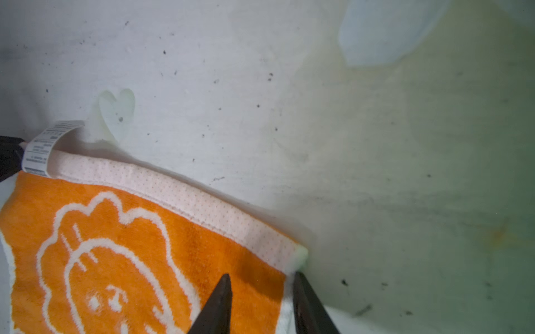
If x were measured rightward from the left edge, which of the orange towel at (123, 245) and the image centre would have the higher x, the centre or the object?
[A] the object
[B] the centre
[B]
Relative to the gripper in the camera image, which side does the barcode tag at (41, 144) occupy, right or left?
[A] right
[B] left
[B]
